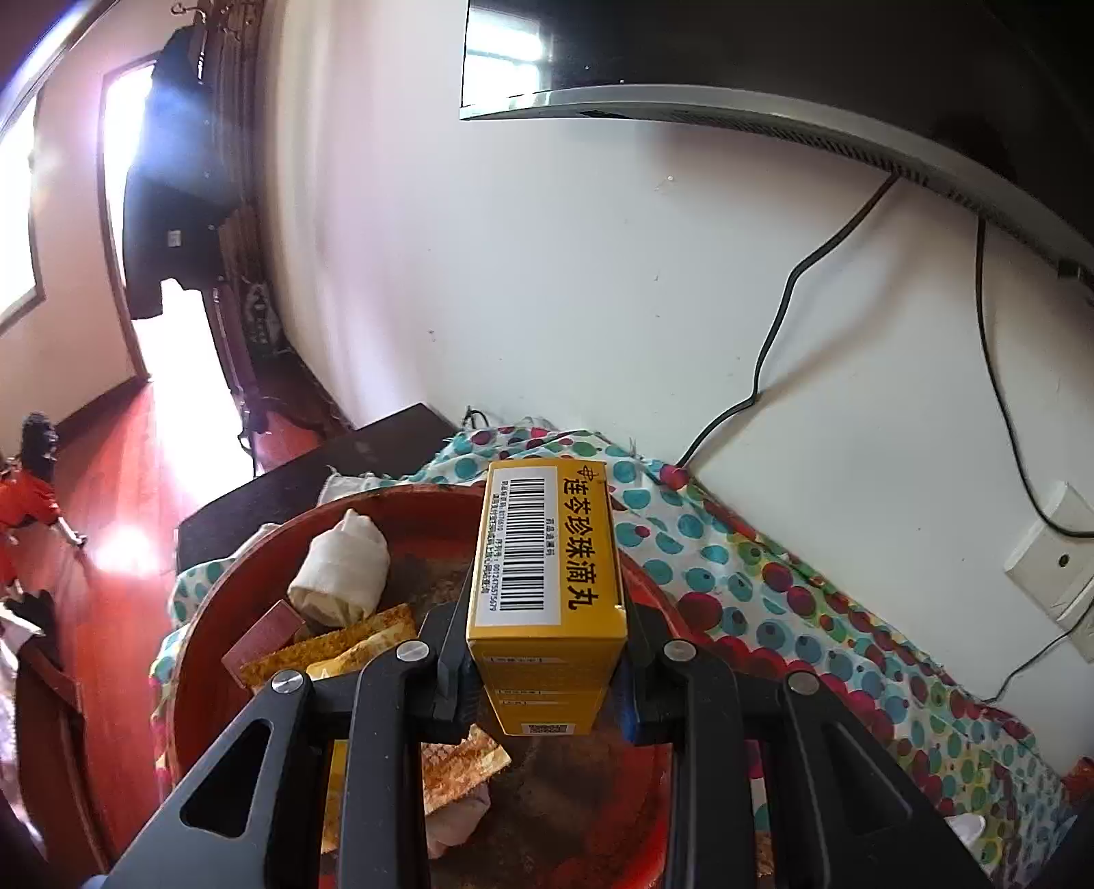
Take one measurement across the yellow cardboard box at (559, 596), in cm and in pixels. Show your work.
Physical size ≈ 3.1 cm
Opposite edges: (472, 596), (621, 596)
Size in pixels = 621 − 472 = 149 px
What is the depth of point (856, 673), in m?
0.230
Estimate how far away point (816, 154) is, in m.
0.173
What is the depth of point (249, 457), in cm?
128.6
